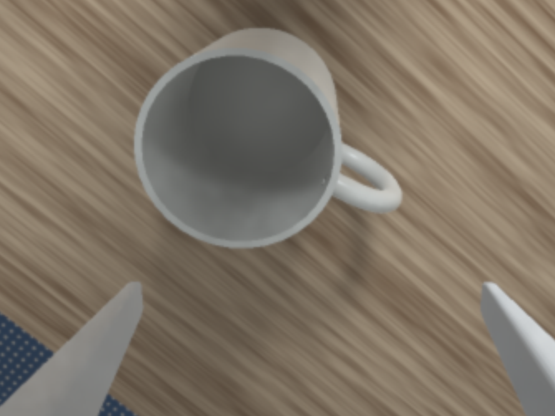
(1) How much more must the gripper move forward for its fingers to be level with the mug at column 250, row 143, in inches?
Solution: About 7.4in
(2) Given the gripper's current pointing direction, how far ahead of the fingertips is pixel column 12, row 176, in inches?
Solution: About 7.6in
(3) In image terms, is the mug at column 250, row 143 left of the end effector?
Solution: Yes
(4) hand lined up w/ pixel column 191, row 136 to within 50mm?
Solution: No
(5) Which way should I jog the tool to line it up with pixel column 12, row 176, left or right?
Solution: Left
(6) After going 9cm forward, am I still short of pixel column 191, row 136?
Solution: Yes
